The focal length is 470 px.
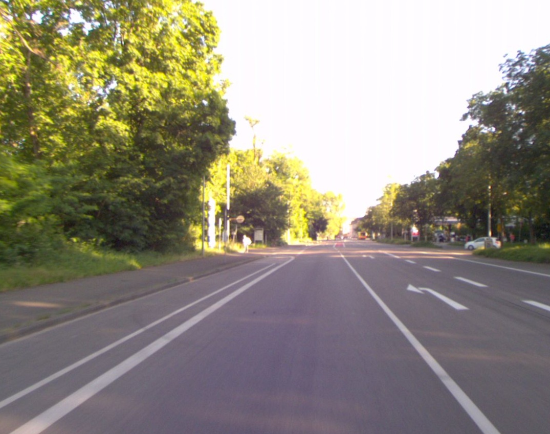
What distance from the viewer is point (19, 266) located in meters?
15.8

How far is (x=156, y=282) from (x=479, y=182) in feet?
78.5

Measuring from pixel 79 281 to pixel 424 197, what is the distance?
2154 inches

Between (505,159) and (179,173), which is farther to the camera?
(179,173)

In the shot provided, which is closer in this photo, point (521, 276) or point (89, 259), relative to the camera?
point (521, 276)

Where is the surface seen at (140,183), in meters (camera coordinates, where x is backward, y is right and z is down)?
(-25.71, -7.14, -1.74)

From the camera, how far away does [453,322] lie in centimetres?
817

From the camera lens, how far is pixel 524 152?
2417 cm

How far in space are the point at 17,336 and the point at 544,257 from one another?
81.7ft

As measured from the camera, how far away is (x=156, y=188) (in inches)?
1016

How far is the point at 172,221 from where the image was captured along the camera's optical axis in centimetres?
3102

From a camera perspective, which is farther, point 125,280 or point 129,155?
point 129,155

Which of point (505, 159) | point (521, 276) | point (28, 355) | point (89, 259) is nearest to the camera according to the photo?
point (28, 355)

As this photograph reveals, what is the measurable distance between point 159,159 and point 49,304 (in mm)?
16050

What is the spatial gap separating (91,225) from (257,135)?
50.3 metres

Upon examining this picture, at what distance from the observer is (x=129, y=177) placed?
81.5ft

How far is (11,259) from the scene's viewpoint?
15.8 m

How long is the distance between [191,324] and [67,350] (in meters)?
2.42

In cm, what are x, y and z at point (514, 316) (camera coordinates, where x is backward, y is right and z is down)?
(-845, 457, 190)

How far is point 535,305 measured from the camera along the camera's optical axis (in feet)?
31.8

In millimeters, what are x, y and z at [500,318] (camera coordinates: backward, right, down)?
(-8393, 4252, 1908)

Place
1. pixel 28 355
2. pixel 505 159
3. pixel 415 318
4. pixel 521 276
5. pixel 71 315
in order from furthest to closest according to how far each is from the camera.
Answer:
pixel 505 159 → pixel 521 276 → pixel 71 315 → pixel 415 318 → pixel 28 355

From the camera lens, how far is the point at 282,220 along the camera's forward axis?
2605 inches
